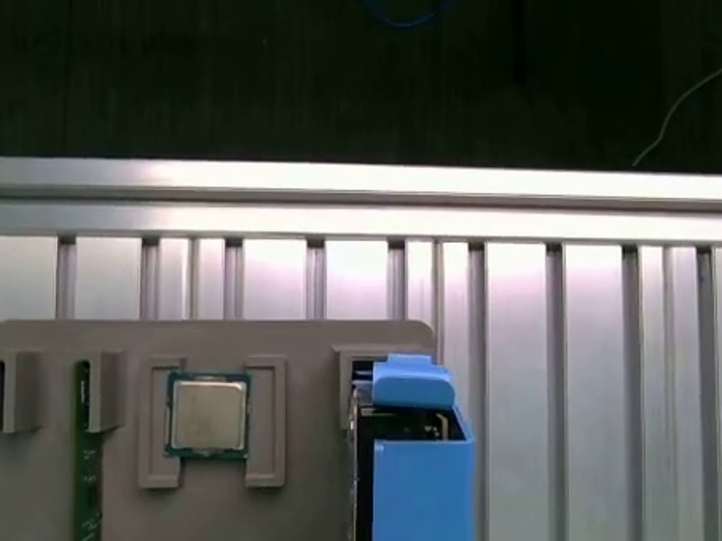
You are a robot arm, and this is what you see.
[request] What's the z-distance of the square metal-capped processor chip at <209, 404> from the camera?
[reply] 0.277 metres
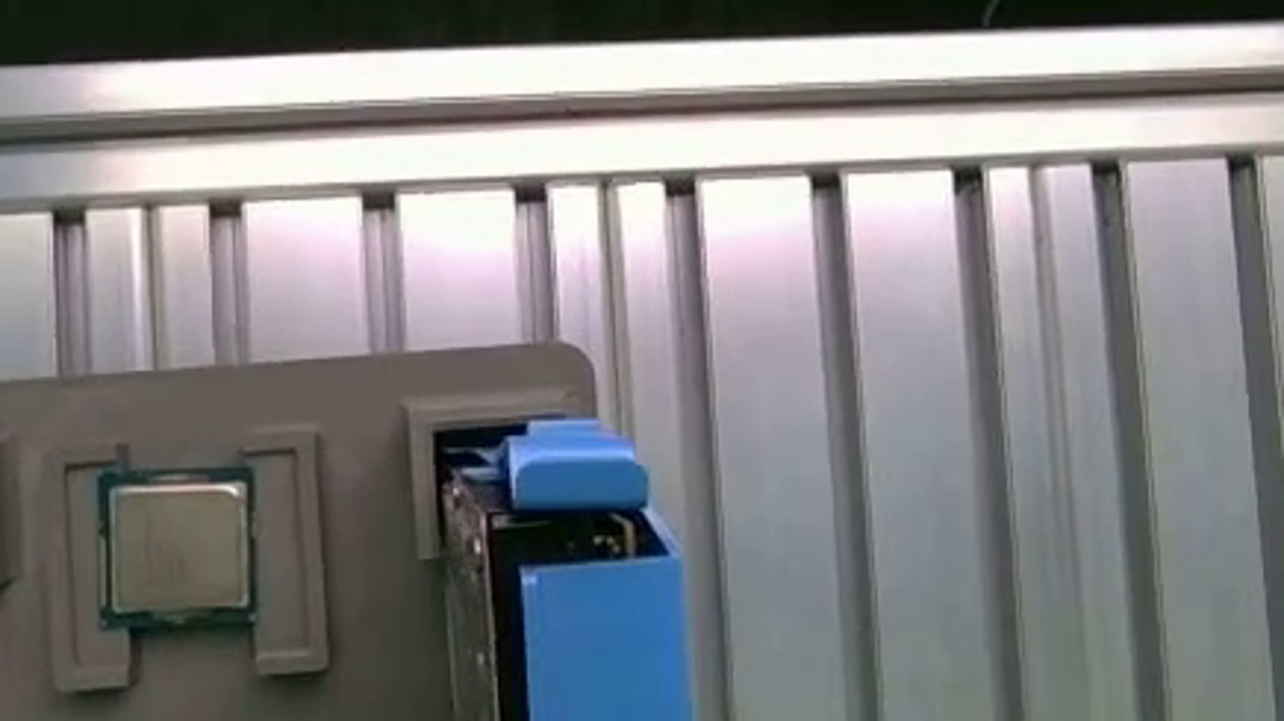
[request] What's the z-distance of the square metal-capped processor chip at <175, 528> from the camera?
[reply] 0.275 metres
